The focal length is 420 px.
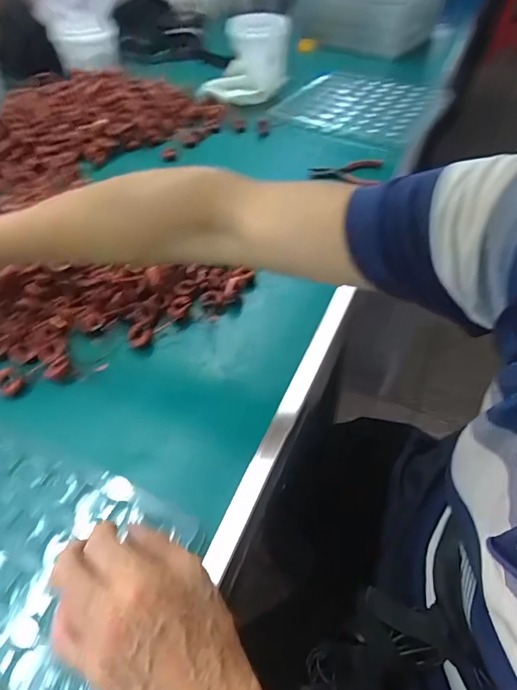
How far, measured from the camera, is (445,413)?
4.032 feet

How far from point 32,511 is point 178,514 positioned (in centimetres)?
11.7

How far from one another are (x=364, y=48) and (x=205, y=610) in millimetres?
1259

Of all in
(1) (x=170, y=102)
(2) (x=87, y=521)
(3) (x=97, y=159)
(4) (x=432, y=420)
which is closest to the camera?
(2) (x=87, y=521)

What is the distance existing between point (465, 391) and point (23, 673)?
1203 mm

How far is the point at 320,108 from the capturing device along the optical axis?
84.8cm

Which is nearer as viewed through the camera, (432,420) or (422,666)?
(422,666)

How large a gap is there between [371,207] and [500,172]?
0.076 meters

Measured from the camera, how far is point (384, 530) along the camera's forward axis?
0.528 metres

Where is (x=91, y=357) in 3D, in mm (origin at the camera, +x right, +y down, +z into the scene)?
(-173, 13, 437)

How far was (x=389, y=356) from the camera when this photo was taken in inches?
45.34

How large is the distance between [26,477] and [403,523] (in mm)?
408

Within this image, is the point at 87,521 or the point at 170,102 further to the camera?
the point at 170,102

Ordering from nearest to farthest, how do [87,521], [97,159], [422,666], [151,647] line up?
[151,647] < [87,521] < [422,666] < [97,159]

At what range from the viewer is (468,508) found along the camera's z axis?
0.315 m

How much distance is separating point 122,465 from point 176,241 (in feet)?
0.630

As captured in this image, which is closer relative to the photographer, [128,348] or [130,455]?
[130,455]

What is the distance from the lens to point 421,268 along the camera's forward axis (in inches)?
11.38

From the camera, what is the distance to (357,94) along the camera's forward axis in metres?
0.945

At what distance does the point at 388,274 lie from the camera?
0.296 m

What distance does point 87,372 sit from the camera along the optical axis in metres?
0.427

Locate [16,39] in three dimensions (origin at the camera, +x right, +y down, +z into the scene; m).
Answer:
(-0.691, -0.870, 1.202)

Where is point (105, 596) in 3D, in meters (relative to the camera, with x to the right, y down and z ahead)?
(-0.089, 0.146, 0.244)
